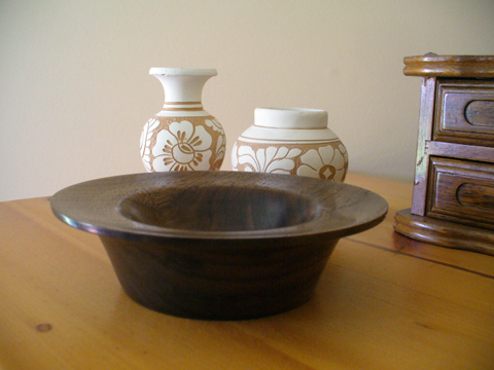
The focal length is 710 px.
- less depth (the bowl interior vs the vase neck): the bowl interior
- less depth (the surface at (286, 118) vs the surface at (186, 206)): the surface at (186, 206)
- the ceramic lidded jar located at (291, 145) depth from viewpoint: 57.0 cm
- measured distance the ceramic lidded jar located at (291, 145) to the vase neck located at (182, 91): 12.6 cm
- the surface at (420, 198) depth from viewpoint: 56.2 cm
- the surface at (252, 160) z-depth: 58.4 cm
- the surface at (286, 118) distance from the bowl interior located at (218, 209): 12.8 cm
